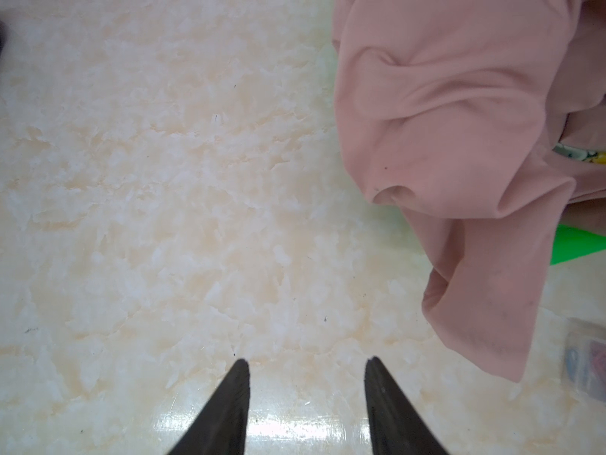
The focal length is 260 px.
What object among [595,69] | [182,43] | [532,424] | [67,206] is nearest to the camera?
[595,69]

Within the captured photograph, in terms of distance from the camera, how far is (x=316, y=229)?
11.51 inches

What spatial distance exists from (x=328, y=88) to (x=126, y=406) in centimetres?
41.4

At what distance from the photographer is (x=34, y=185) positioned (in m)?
0.342

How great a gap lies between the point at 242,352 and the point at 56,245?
0.885 feet

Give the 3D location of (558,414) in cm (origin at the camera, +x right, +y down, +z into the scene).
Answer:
(24.1, 16.5, 23.7)

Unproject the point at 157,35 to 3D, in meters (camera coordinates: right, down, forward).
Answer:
(-0.208, -0.257, 0.367)

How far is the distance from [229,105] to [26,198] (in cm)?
29.2

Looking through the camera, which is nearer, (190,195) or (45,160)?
(190,195)

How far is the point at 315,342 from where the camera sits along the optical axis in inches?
10.67

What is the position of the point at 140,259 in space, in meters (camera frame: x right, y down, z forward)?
(-0.194, 0.036, 0.308)

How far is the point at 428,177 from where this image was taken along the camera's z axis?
12.1 cm

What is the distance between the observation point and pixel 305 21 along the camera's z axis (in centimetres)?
34.5

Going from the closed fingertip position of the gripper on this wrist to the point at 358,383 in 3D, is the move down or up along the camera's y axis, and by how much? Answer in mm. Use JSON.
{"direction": "down", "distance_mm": 98}

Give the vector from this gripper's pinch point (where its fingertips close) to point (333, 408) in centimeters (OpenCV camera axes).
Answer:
(3.1, 12.1, 16.3)

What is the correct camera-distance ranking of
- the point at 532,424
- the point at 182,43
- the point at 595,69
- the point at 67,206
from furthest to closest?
1. the point at 182,43
2. the point at 67,206
3. the point at 532,424
4. the point at 595,69

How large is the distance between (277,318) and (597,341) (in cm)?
31.4

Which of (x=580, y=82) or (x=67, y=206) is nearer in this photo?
(x=580, y=82)

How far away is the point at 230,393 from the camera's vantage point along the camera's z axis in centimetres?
7.6

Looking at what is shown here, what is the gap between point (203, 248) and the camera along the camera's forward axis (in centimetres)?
30.2

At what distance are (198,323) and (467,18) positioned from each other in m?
0.318

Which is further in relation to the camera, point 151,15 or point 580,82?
point 151,15

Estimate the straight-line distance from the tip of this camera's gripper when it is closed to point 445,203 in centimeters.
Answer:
9.6

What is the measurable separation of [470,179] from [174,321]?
0.306 metres

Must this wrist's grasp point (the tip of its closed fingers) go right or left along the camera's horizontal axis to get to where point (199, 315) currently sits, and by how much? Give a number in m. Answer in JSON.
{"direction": "left", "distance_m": 0.117}

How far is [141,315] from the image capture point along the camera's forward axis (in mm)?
295

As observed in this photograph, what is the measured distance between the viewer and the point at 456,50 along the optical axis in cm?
11.5
